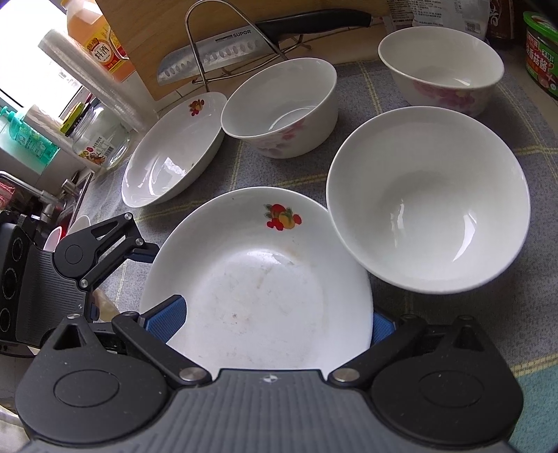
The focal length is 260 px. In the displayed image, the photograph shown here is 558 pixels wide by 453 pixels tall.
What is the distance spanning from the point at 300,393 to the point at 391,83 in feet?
0.912

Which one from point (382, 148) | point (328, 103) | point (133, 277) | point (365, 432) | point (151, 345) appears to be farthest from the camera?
point (133, 277)

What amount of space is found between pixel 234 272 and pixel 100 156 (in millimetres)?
445

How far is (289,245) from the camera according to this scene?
6.60 inches

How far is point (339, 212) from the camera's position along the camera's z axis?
12.8cm

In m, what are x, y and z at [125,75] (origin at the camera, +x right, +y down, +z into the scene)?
(-0.280, -0.317, 0.369)

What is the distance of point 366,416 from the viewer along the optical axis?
0.134 ft

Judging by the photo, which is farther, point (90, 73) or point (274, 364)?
point (90, 73)

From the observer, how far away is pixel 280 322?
0.508 feet

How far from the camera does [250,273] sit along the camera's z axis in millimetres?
178

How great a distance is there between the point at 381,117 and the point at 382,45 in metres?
0.103

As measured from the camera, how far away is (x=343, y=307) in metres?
0.129

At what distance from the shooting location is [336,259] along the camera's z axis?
14.1 cm

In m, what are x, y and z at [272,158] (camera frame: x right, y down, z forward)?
(0.003, -0.077, 0.239)

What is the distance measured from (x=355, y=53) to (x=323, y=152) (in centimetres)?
17.9

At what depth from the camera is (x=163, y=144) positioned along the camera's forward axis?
34.5 cm

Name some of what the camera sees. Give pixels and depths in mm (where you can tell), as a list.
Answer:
- knife (223, 52): 263 mm
- sink tap (46, 199)

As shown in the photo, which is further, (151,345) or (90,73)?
(90,73)
